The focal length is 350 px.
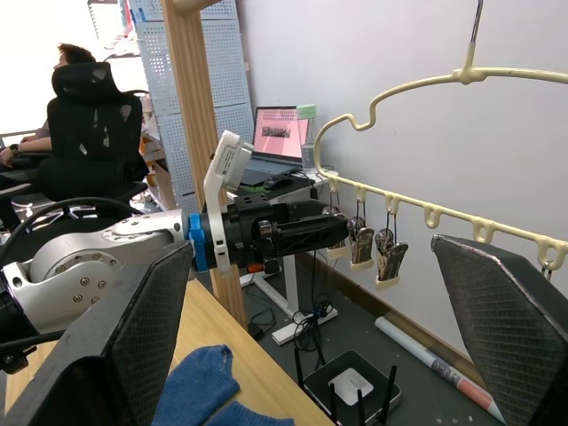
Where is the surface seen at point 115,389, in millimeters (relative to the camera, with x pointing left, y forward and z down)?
(30, 61, 31)

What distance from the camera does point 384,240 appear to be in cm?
25.8

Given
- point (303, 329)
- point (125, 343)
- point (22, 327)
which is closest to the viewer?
point (125, 343)

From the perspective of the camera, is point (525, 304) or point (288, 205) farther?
point (288, 205)

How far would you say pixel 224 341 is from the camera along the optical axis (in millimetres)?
516

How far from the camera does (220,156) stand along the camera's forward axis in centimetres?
26.9

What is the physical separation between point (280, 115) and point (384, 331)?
3.075 ft

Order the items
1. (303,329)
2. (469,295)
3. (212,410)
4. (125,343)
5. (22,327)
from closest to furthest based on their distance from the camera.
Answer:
1. (125,343)
2. (469,295)
3. (22,327)
4. (212,410)
5. (303,329)

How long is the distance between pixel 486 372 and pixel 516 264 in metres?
0.03

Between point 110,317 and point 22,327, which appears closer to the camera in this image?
point 110,317

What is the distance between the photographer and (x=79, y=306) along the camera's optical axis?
23.5 cm

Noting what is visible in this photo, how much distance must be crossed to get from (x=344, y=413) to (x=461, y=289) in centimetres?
104.9

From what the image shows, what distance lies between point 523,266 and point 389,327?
1328mm

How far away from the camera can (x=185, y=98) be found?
0.48m

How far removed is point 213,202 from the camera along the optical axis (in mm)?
276

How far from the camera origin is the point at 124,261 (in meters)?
0.25

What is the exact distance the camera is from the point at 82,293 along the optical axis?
0.768 ft

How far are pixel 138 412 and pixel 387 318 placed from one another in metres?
1.39

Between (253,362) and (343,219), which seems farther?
(253,362)

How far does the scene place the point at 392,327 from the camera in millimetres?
1287

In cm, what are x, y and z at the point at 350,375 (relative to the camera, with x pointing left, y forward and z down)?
(-20.3, 108.0, 50.9)

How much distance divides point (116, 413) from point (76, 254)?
0.20 metres

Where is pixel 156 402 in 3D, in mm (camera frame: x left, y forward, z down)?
(28, 75, 41)
